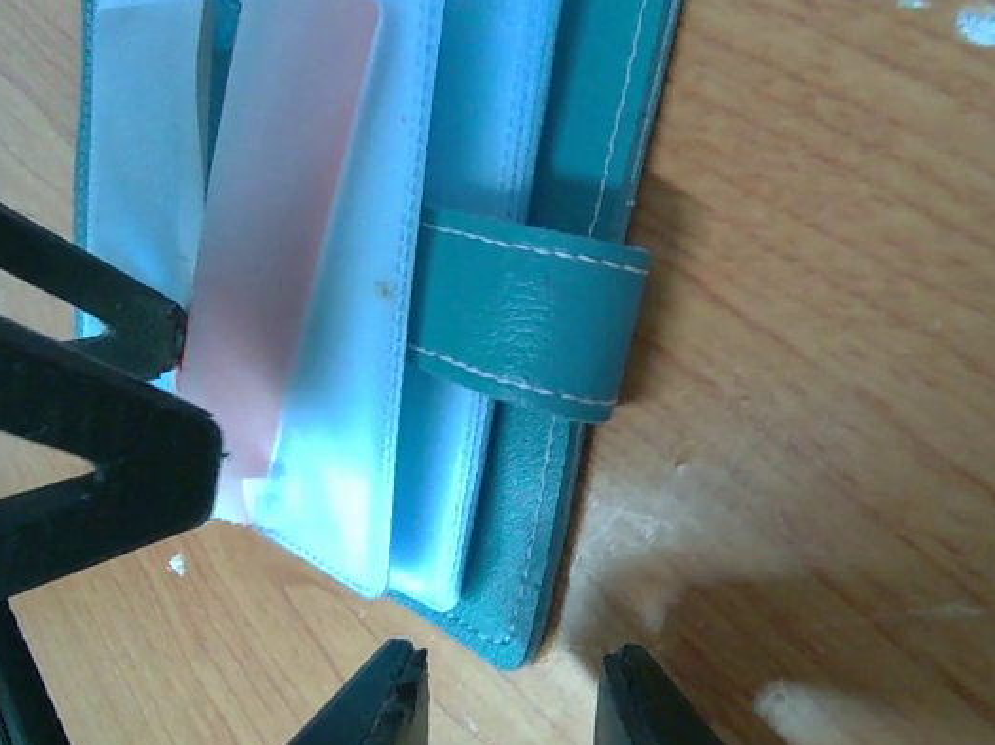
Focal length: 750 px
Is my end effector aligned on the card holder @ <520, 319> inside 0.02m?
No.
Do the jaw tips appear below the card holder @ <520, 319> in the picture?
Yes.
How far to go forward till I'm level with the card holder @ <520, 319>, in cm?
Roughly 1.4cm.
